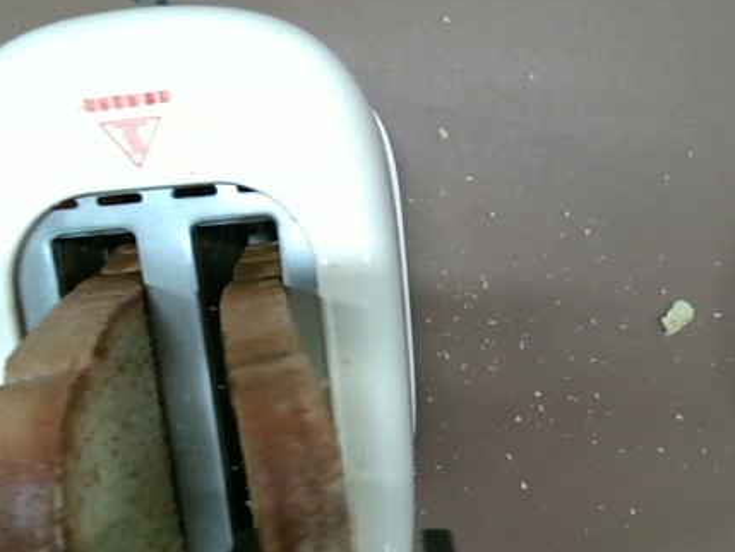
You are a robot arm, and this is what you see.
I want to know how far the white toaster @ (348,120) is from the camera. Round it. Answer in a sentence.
From where the picture was taken, the white toaster @ (348,120) is about 19 cm away.
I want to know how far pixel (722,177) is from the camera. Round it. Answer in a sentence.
From where the picture was taken, pixel (722,177) is about 34 cm away.
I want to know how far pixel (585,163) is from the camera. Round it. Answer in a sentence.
From where the picture was taken, pixel (585,163) is about 34 cm away.
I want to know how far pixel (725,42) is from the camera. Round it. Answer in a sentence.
From where the picture was taken, pixel (725,42) is about 33 cm away.
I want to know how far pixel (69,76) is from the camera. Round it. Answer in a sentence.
From where the picture was taken, pixel (69,76) is about 19 cm away.
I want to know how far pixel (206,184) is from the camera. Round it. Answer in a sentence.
From where the picture was taken, pixel (206,184) is about 19 cm away.
